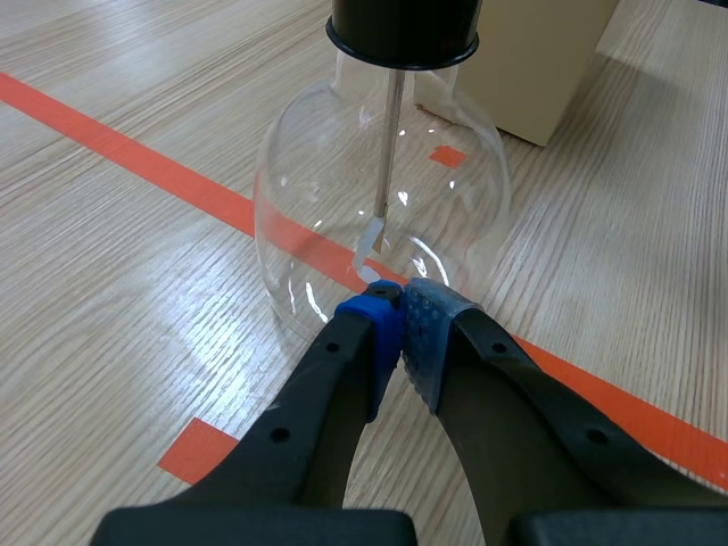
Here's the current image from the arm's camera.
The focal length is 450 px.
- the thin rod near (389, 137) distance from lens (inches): 5
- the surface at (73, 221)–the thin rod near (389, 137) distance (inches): 7
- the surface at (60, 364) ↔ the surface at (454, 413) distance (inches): 6
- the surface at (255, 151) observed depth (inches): 10
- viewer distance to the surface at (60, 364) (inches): 7
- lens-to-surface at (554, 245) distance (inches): 9
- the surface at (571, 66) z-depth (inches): 10
